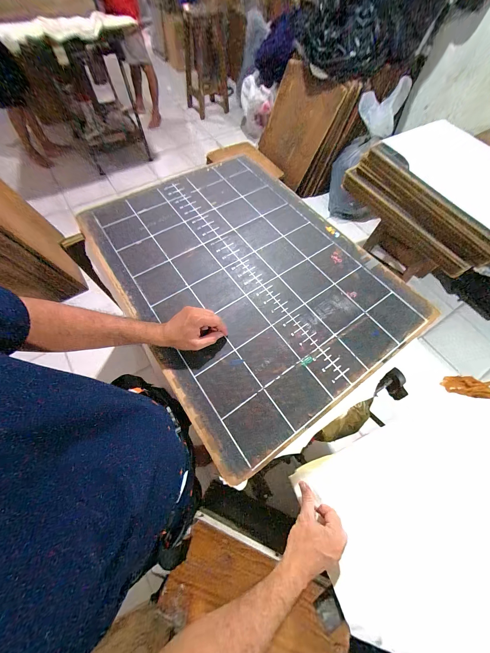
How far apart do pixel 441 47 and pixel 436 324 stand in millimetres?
1965

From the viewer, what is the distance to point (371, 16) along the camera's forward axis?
52.65 inches

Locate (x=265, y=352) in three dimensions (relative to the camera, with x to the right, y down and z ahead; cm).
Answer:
(4.3, 5.5, 49.9)

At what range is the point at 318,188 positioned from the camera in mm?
2174

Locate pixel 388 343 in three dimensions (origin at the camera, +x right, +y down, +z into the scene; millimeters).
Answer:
(315, 38, 512)

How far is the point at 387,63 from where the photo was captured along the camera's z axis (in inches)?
59.66

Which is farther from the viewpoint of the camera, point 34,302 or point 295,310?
point 295,310

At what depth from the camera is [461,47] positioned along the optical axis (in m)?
1.515

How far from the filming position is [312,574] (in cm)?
35.2

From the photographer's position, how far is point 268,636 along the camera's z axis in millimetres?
302

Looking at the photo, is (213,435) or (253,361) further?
(253,361)

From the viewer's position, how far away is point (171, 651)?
0.909 ft

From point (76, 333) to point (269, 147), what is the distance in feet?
7.944

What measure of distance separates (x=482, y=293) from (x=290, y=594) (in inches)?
83.66

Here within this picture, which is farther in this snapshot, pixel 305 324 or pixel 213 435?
pixel 305 324

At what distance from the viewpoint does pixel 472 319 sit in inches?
66.56

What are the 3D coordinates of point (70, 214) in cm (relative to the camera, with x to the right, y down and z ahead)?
(-151.8, -97.3, 204.0)

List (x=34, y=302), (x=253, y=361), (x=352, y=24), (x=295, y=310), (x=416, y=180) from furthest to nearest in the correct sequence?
(x=352, y=24), (x=416, y=180), (x=295, y=310), (x=253, y=361), (x=34, y=302)

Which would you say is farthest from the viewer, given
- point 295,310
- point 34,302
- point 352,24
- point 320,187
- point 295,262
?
point 320,187

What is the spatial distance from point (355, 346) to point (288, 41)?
216.8 centimetres

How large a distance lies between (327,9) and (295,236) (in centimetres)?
178.9

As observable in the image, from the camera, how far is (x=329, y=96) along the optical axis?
1631 millimetres

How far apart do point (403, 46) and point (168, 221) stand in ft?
6.838
